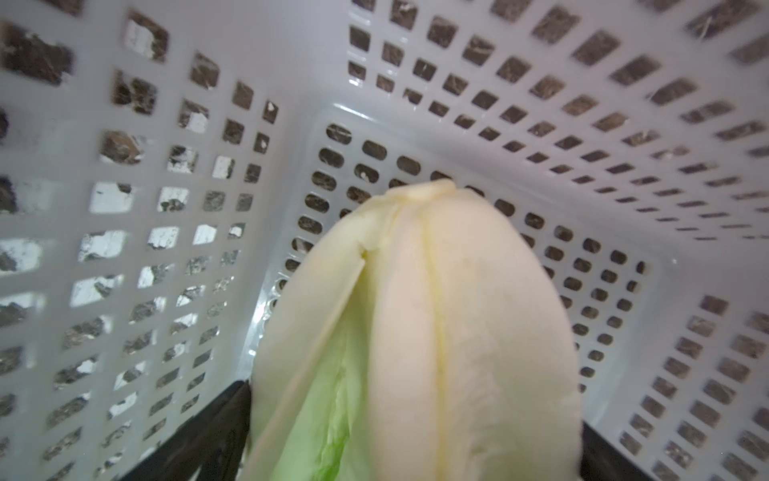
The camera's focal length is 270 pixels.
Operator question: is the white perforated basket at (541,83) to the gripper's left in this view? No
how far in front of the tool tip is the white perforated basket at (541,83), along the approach 2.0 cm
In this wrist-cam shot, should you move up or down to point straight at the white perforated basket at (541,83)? Up
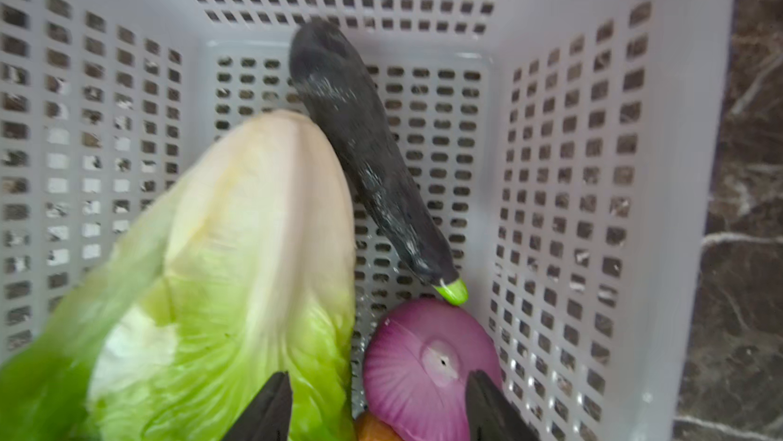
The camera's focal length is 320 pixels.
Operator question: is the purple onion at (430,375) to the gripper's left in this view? No
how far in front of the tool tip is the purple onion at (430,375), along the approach 3.9 cm
